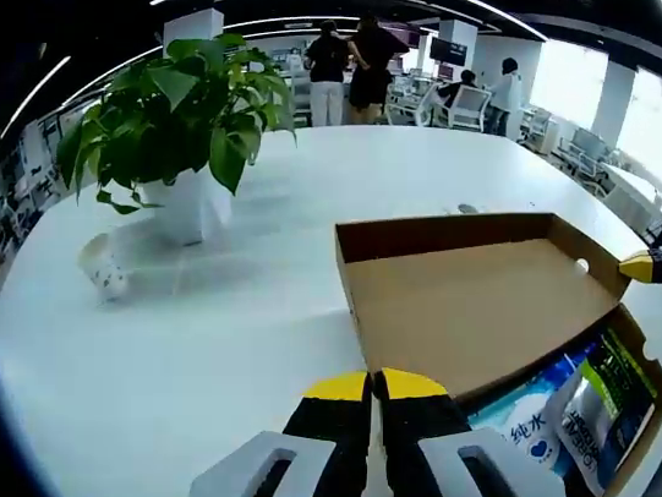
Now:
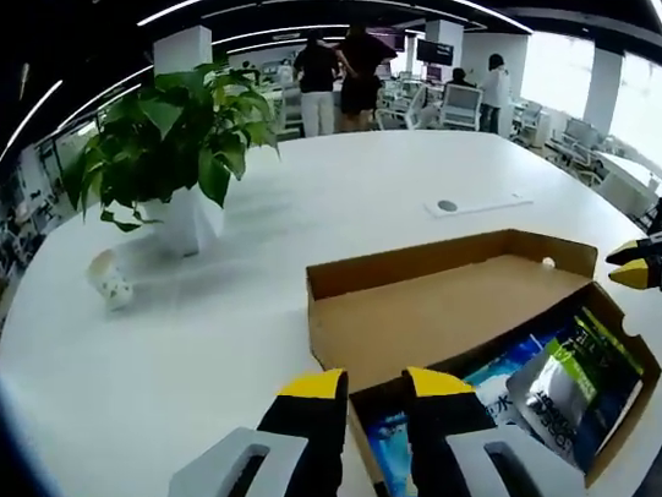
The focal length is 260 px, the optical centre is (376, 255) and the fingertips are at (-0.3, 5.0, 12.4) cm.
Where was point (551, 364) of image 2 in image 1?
[582, 385]
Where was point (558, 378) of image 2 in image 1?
[588, 399]
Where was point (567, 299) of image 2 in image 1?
[598, 321]
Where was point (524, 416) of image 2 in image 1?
[559, 437]
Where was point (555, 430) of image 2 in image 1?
[584, 449]
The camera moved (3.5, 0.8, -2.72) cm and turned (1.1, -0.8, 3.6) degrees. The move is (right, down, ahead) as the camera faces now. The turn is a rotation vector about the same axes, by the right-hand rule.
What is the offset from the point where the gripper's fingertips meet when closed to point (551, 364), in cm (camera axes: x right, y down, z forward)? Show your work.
Match in image 1: (582, 385)
Lens distortion: too large to triangulate
Depth by eye ≈ 17.0 cm
Right of the camera ≈ 14.9 cm
Down from the camera ≈ 9.3 cm
Offset = (right, down, depth) − fingertips = (14.9, 9.3, 17.0) − (-0.3, 5.0, 12.4) = (15.2, 4.3, 4.6) cm
Between the fingers? no
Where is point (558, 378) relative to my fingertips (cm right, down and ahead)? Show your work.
Match in image 1: (588, 399)
Lens distortion: too large to triangulate
Depth by eye ≈ 15.8 cm
Right of the camera ≈ 15.2 cm
Down from the camera ≈ 10.3 cm
Offset = (right, down, depth) − fingertips = (15.2, 10.3, 15.8) − (-0.3, 5.0, 12.4) = (15.5, 5.3, 3.4) cm
Between the fingers? no
